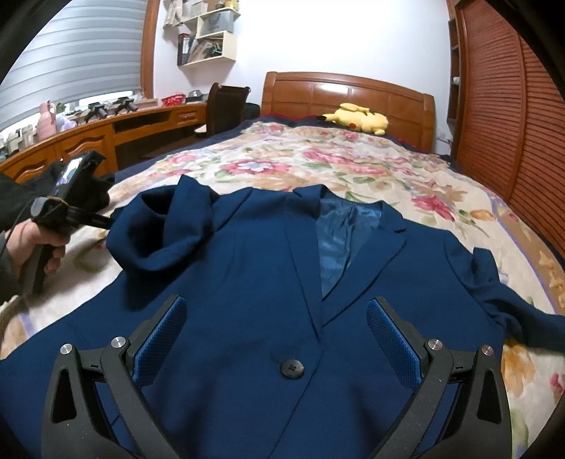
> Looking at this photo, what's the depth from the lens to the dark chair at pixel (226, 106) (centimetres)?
121 cm.
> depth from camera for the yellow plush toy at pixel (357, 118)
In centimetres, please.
130 cm.
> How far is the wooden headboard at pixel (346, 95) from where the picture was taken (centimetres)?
143 cm.
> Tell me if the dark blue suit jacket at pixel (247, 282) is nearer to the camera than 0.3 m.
Yes.
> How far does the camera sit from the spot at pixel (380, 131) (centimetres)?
126 cm.
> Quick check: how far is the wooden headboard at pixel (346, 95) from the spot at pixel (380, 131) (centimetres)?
46 cm.
